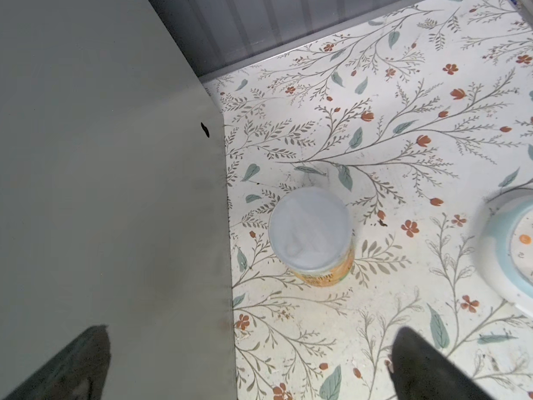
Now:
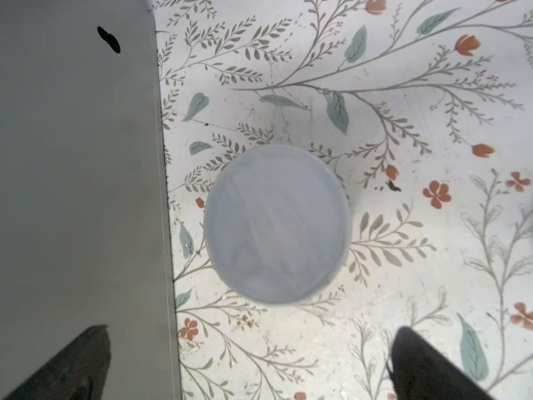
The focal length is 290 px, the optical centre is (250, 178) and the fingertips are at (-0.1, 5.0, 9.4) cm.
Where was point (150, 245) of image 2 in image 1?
[214, 264]
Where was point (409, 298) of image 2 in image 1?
[396, 294]
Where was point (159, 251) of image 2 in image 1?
[221, 267]
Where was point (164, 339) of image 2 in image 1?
[223, 330]
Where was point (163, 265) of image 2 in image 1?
[224, 277]
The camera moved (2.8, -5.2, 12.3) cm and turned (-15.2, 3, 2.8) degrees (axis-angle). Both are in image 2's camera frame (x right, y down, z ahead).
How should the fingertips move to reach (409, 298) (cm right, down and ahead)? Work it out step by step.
Match in image 1: (396, 294)
Lens distortion: small
Without the rotation = (396, 294) rotated by (15.2, -3, -2.8) degrees = (372, 204)
Parallax in y = 204 - 298 = -94 px
Pixels from centre = 204 - 178 = 26 px
Depth = (focal length * move down - pixels from centre * move ahead) / parallax = (290 * (-5.2) - 26 * 12.3) / (-94) = (-1508 - 319.8) / (-94) = -1827.8 / (-94) = 19.4 cm
Right of the camera ~ 10.7 cm
Down from the camera ~ 7.6 cm
Offset = (right, down, depth) - fingertips = (10.7, 7.6, 19.4) - (-0.1, 5.0, 9.4) = (10.8, 2.6, 10.0) cm
Is that point where the fingertips would close? no
